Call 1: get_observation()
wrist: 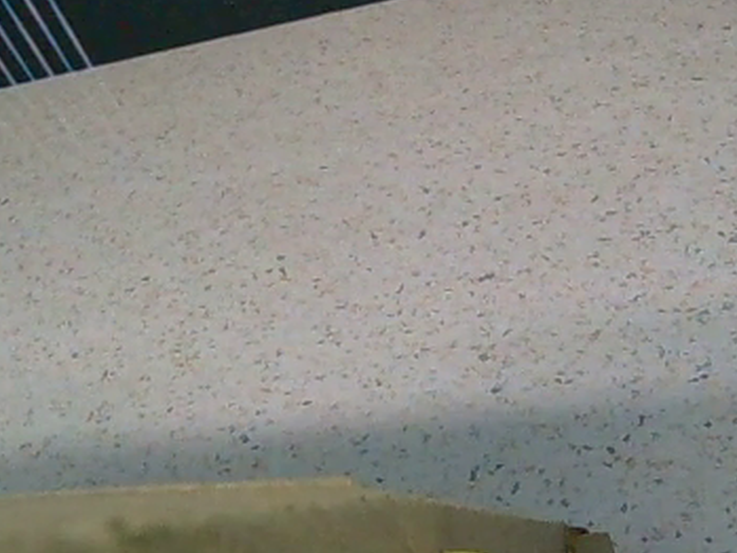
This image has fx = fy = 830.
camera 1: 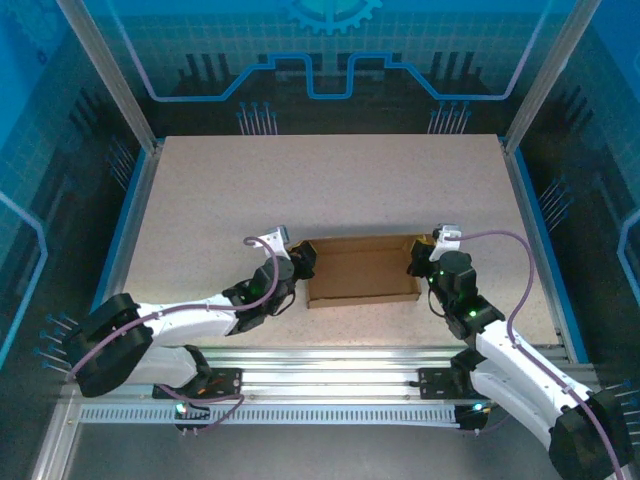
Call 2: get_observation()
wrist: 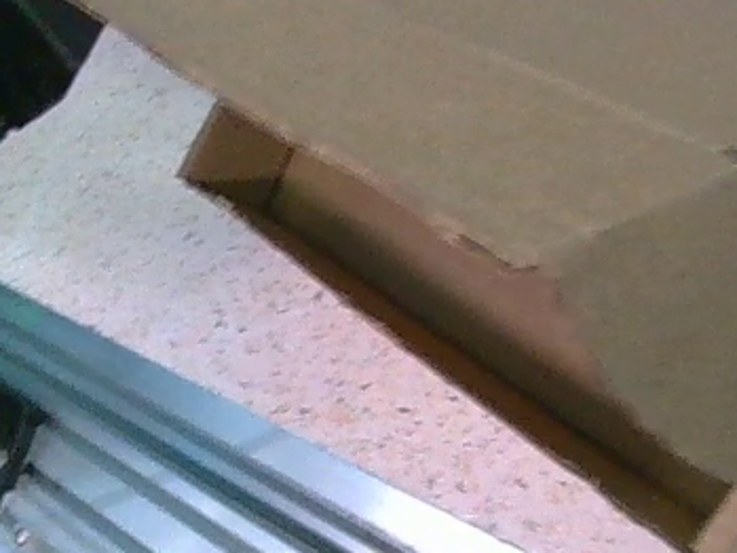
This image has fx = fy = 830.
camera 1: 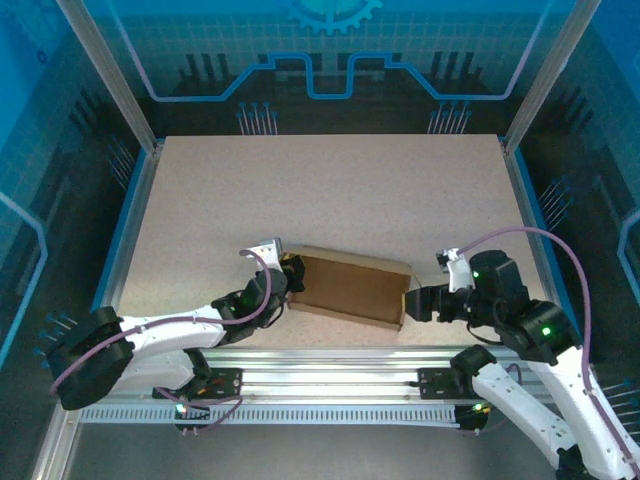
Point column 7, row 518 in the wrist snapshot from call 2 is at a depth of 486 millimetres.
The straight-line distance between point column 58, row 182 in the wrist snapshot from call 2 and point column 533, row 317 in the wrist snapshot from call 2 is 342 millimetres.
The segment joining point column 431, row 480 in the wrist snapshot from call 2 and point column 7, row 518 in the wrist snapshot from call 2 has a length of 282 millimetres.
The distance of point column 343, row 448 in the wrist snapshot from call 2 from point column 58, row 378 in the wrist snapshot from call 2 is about 209 millimetres.
